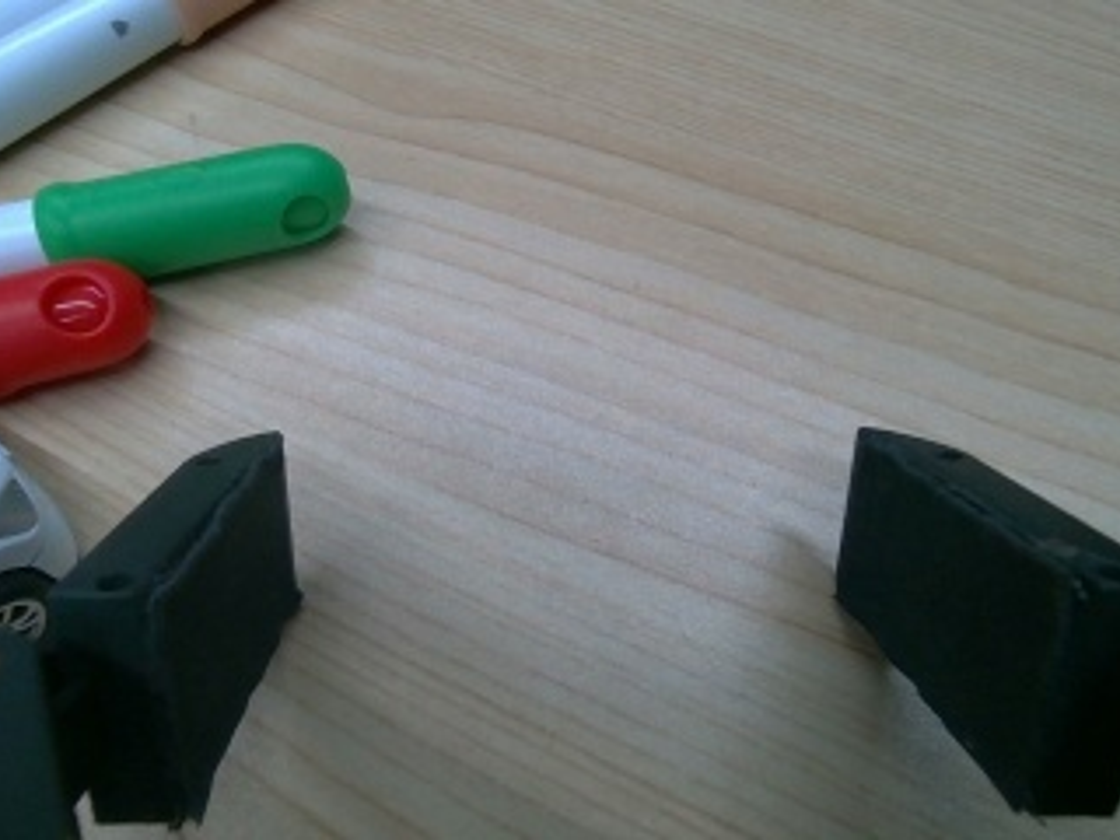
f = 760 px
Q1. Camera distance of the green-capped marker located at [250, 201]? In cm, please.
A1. About 12.1 centimeters

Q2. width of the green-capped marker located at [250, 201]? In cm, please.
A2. About 1.6 centimeters

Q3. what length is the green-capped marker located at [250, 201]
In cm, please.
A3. About 4.7 centimeters

